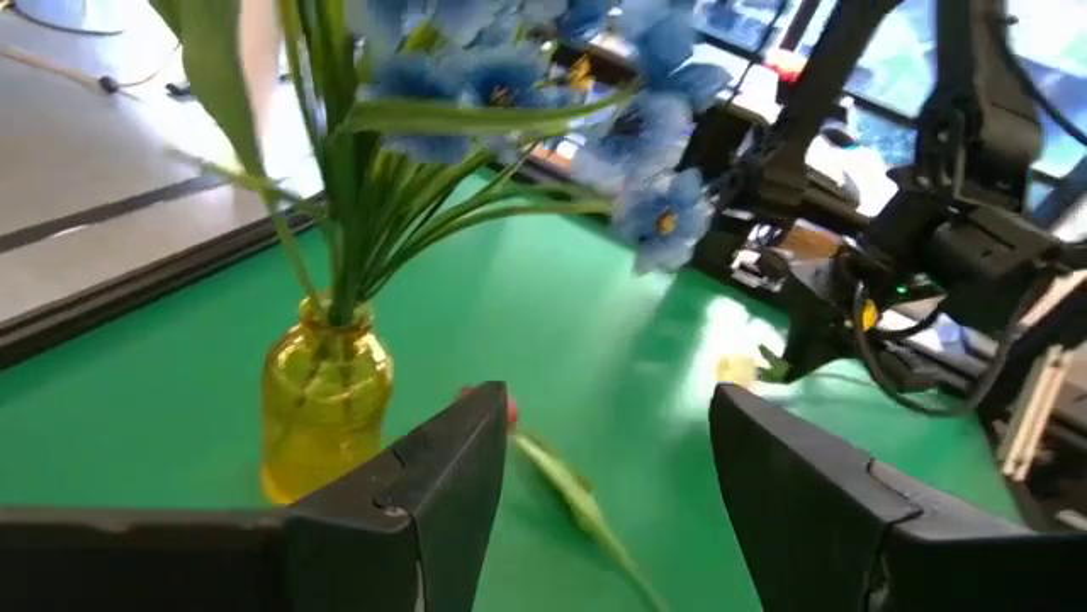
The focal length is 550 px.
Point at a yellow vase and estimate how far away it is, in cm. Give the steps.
Location: (326, 385)
Edge pixels: (263, 401), (387, 403)
Apparent span = √((387 - 263)² + (403 - 401)²) = 124 px
True span ≈ 5.9 cm
Depth = focal length × true span / apparent span = 550 × 5.9 / 124 = 26.2 cm
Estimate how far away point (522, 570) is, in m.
0.34
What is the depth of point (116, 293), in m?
0.39
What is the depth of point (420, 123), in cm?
15.3
